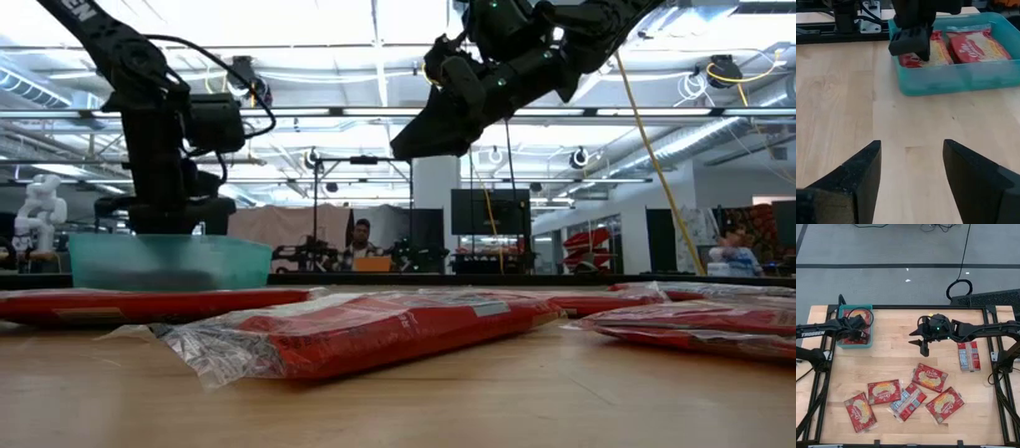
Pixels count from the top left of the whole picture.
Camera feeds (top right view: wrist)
How much reach is still needed along the approach axis to get level with the basket located at (x=973, y=71), in mm?
244 mm
Does the extended centerline of the gripper come within 50 mm of the basket located at (x=973, y=71)?
no
